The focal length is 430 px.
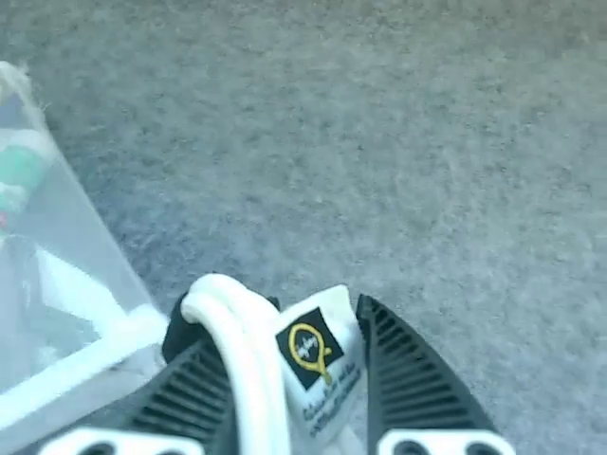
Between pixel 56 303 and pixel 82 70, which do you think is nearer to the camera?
pixel 56 303

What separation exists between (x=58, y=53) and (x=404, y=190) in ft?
0.782

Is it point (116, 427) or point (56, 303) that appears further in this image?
point (56, 303)

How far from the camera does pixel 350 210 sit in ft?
0.795

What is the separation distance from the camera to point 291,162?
0.831 feet

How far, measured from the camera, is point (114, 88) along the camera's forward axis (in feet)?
0.881

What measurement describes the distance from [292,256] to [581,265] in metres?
0.158

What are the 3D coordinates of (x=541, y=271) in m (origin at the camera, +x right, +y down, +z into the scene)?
(0.122, 0.024, 0.232)

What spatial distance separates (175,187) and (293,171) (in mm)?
68

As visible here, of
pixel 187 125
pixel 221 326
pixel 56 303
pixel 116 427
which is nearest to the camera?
pixel 116 427

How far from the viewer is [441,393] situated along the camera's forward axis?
88 mm

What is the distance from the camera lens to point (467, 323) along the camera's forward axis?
0.220 m

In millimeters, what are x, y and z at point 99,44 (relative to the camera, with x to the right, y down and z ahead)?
(-142, -121, 282)

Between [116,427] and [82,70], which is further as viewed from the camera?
[82,70]

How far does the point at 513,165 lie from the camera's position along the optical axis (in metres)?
0.258

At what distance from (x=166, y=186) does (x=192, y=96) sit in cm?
6.4

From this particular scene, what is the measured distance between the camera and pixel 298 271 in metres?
0.227

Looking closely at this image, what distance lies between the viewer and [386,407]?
84 millimetres

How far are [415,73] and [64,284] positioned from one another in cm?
24.3

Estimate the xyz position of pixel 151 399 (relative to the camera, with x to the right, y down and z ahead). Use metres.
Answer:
(-0.032, 0.033, 0.084)

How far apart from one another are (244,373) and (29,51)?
0.291 metres

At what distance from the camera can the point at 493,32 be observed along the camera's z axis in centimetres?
30.0

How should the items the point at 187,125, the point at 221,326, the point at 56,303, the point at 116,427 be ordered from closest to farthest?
the point at 116,427 → the point at 221,326 → the point at 56,303 → the point at 187,125
